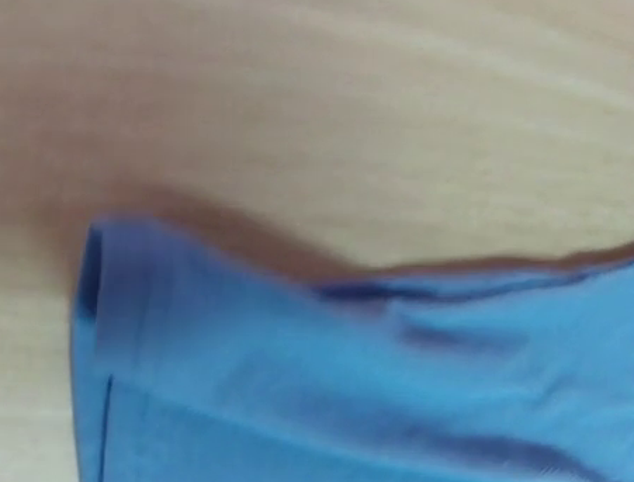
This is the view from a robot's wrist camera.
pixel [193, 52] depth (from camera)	17.3 cm.
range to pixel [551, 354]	22.0 cm.
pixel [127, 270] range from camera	15.6 cm.
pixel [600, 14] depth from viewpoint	24.4 cm.
